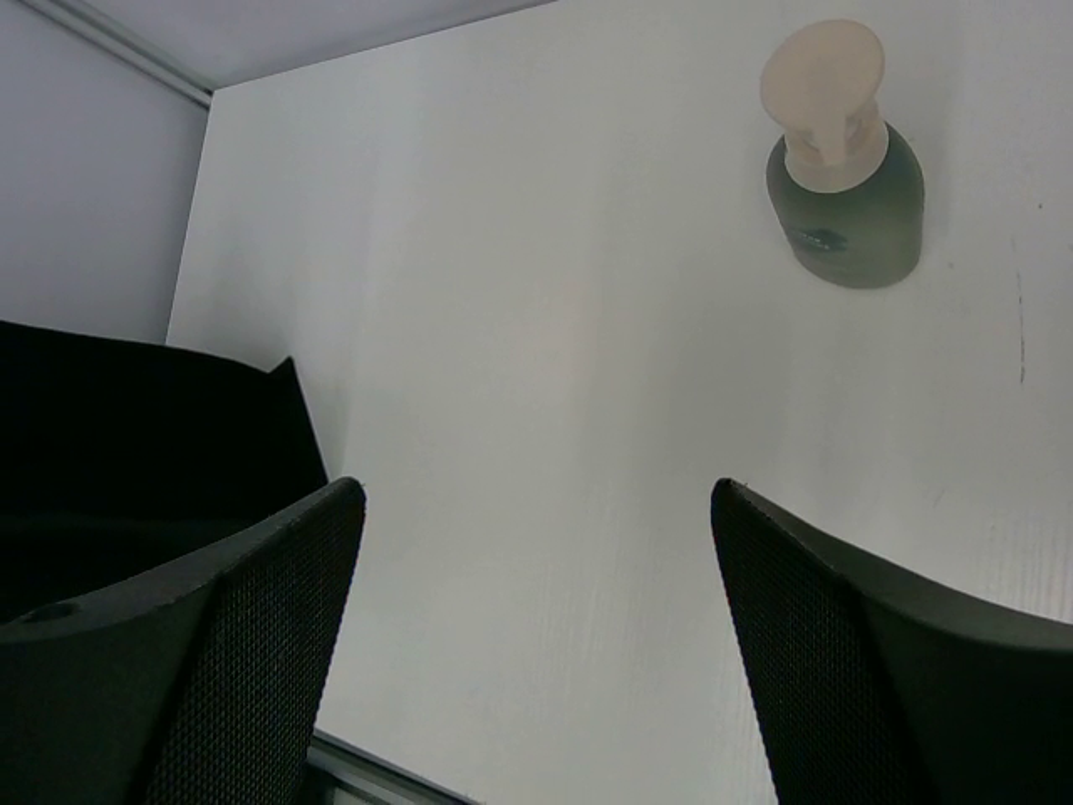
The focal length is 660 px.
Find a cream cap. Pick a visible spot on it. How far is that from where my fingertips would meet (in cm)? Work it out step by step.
Where the fingertips would meet: pixel (538, 481), depth: about 14.9 cm
Cream cap: pixel (822, 79), depth: about 26.7 cm
Ahead = object depth - fingertip depth = 26.7 - 14.9 = 11.8 cm
Right of the fingertips: about 11.6 cm
Down from the fingertips: about -15.1 cm
Straight-line distance = sqrt(ahead^2 + right^2 + down^2) = sqrt(11.8^2 + 11.6^2 + (-15.1)^2) = 22.4 cm
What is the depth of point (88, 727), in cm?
6.0
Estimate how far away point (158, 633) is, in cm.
7.0
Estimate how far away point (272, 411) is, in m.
0.66
